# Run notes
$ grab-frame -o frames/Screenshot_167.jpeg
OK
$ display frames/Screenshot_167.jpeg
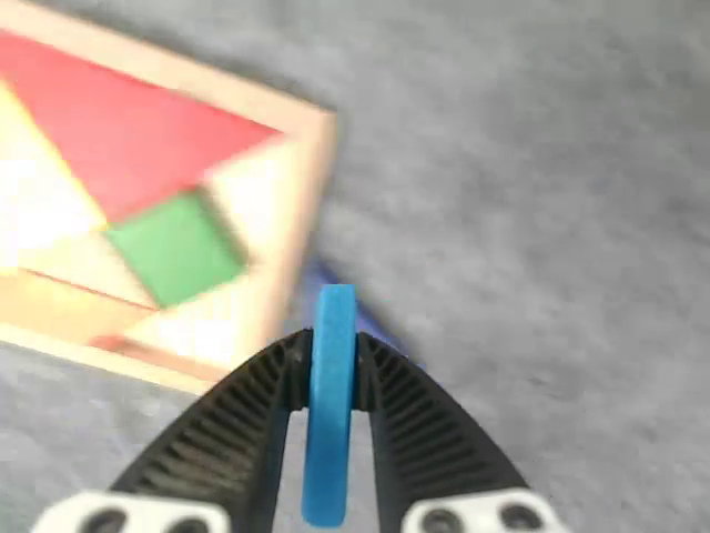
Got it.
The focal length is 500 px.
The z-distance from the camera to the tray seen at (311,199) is 17.4 cm.
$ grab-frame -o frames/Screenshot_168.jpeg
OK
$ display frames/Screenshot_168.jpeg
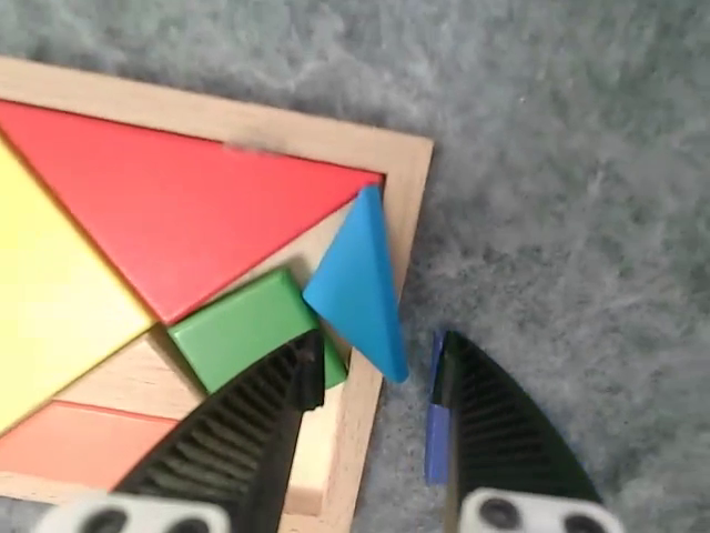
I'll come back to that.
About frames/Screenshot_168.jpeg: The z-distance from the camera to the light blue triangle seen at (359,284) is 11.9 cm.
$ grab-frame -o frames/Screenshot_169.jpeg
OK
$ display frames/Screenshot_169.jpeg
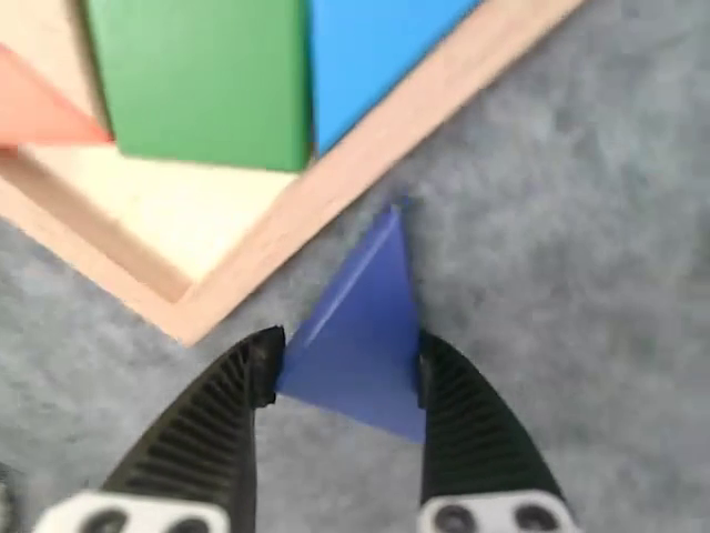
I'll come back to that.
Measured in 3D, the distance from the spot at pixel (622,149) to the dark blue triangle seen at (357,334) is 6.4 cm.
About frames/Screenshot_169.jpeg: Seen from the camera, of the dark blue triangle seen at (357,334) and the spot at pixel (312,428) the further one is the spot at pixel (312,428).
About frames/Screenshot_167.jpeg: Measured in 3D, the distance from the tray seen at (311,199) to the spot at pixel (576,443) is 15.6 cm.
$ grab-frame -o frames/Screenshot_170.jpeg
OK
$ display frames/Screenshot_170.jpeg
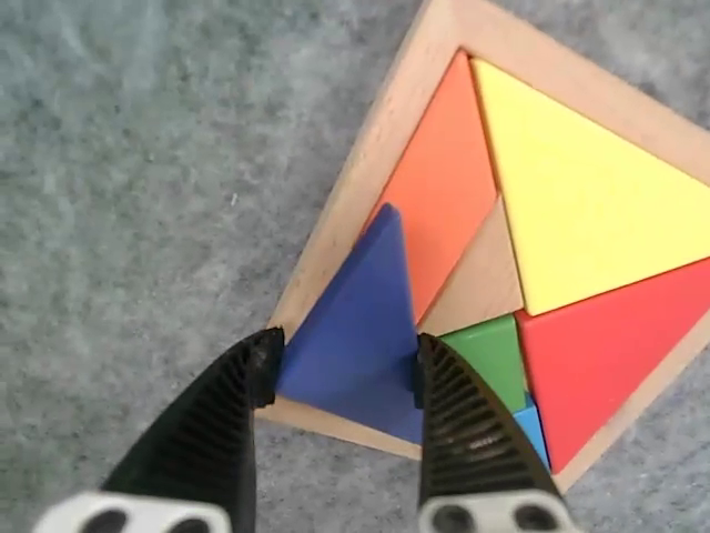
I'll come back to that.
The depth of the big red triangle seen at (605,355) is 15.8 cm.
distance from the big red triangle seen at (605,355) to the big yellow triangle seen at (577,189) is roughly 6.0 cm
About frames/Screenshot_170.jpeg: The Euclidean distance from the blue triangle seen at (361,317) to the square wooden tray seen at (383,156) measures 3.8 cm.
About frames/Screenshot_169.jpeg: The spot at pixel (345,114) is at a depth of 9.0 cm.
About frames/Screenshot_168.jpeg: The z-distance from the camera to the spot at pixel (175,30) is 12.4 cm.
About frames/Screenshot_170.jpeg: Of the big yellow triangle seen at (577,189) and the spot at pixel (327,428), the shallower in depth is the big yellow triangle seen at (577,189).
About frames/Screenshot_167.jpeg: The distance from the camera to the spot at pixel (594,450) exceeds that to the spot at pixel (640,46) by 6.5 cm.
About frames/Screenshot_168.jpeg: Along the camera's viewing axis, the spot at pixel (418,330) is 14.5 cm out.
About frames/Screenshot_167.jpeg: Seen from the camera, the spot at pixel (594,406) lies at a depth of 21.0 cm.
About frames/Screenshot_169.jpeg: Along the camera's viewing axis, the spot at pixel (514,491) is 7.8 cm out.
